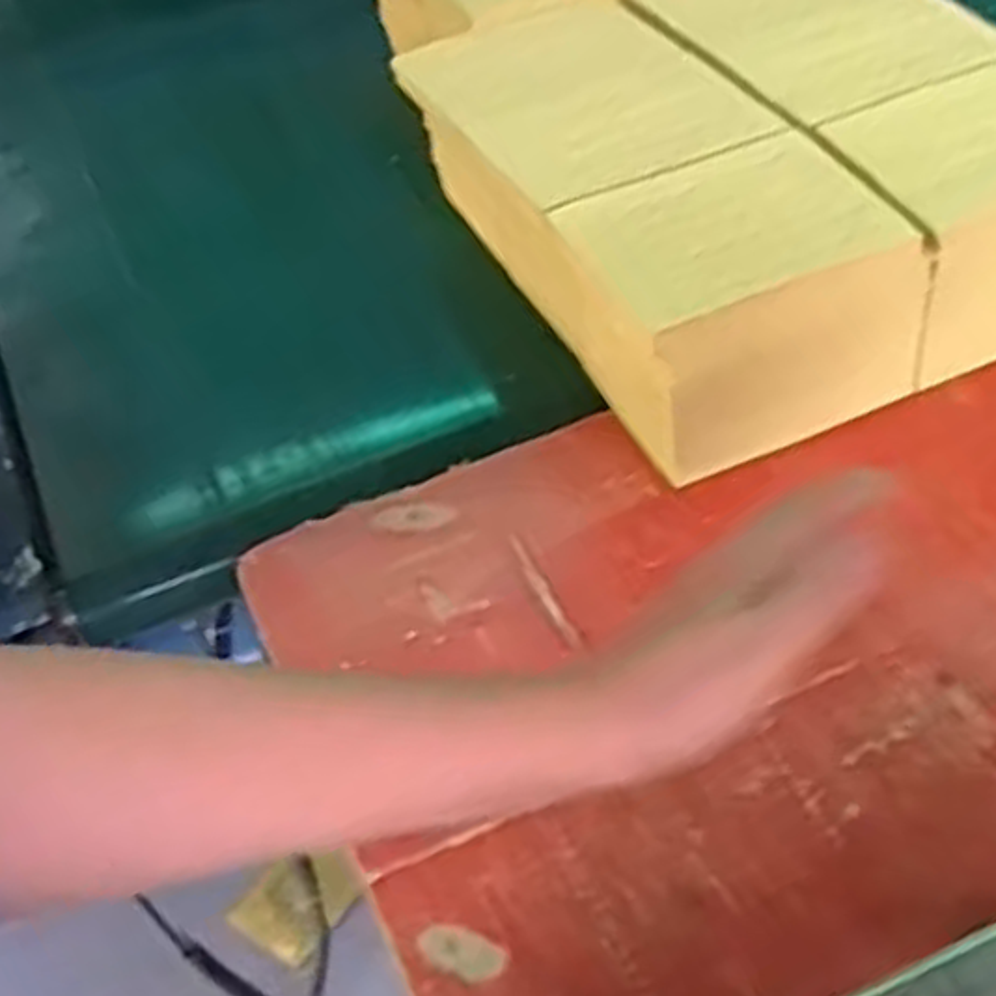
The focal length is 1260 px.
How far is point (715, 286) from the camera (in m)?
0.663
